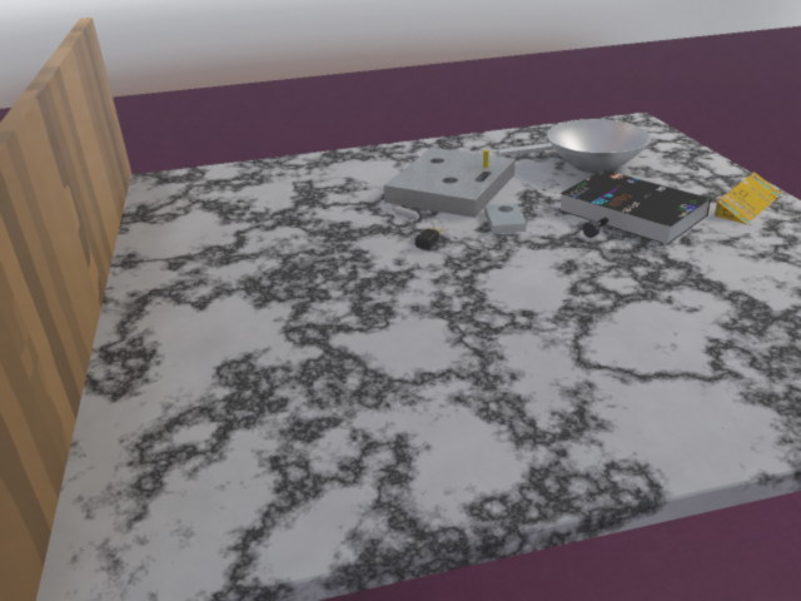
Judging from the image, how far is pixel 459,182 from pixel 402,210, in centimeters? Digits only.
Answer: 11.1
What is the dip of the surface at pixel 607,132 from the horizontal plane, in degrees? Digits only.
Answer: 52
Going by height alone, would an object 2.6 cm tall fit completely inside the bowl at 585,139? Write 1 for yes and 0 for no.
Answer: 1
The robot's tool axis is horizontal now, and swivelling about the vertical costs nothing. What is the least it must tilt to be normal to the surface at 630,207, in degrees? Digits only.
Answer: 88
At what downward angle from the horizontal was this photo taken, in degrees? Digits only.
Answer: 32
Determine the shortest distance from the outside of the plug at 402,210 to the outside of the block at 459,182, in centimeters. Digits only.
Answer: 2.4
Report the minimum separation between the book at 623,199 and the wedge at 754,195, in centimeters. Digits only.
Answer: 0.8
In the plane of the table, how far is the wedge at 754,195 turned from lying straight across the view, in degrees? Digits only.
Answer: 47
